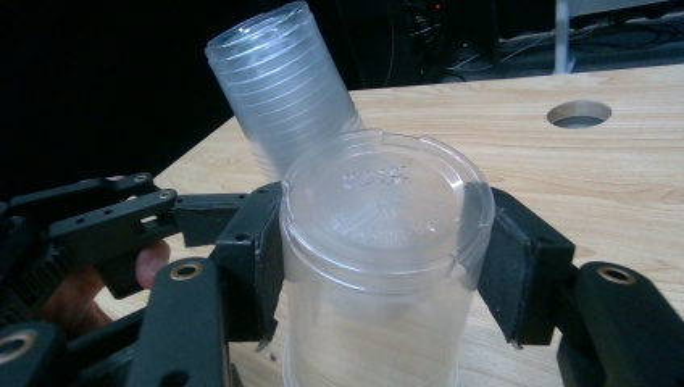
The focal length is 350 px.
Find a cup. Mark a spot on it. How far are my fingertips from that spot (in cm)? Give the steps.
Where the fingertips would meet: pixel (369, 213), depth ≈ 11.2 cm
Cup: pixel (387, 203), depth ≈ 8.4 cm
Ahead = object depth − fingertip depth = 8.4 − 11.2 = -2.8 cm
Right of the fingertips ≈ 0.2 cm
Down from the fingertips ≈ -0.4 cm
Total distance = √(ahead² + right² + down²) = √((-2.8)² + 0.2² + (-0.4)²) = 2.8 cm
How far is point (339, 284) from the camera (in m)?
0.073
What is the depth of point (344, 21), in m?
1.498
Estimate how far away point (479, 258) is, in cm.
7.8
